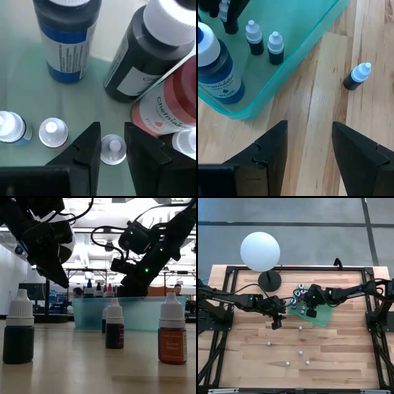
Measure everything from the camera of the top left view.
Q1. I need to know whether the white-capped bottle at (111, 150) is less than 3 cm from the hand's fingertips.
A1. Yep.

